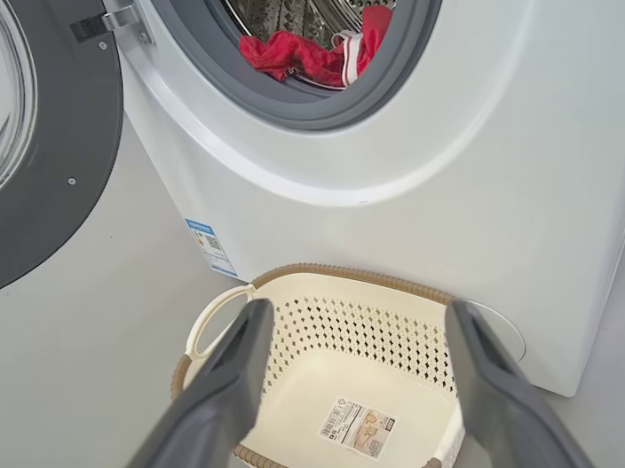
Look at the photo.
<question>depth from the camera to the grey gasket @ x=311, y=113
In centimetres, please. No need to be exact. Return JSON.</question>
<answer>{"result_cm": 46}</answer>
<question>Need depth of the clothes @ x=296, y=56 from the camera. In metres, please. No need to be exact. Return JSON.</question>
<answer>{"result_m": 0.52}</answer>
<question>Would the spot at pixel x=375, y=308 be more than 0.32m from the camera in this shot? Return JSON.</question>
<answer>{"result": true}</answer>
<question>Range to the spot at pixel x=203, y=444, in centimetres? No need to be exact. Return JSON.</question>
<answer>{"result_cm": 7}</answer>
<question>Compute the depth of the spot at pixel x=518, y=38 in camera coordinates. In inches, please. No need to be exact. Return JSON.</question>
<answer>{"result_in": 11}</answer>
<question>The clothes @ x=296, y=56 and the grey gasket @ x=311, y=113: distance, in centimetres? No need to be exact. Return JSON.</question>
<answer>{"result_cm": 11}</answer>
